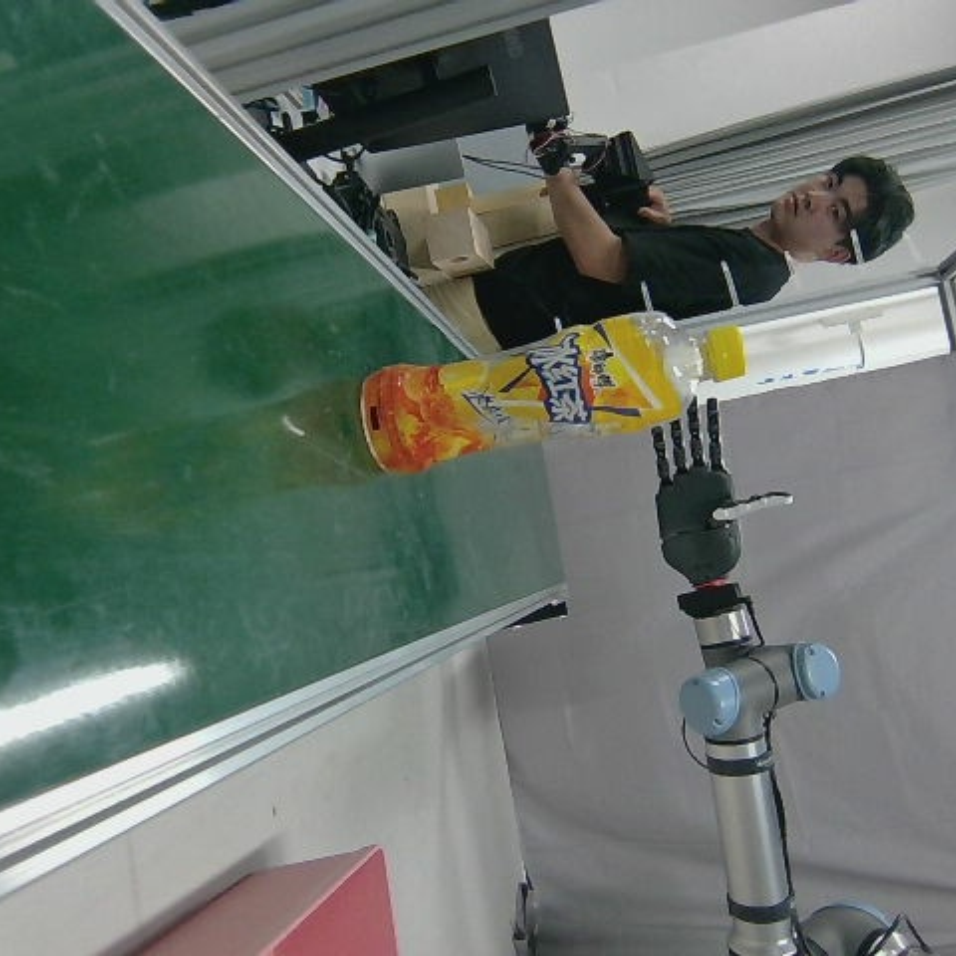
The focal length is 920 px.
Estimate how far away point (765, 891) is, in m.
1.112
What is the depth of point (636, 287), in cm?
173.1
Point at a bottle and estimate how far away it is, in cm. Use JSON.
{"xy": [624, 373], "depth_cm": 53.2}
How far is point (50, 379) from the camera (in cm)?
24.5
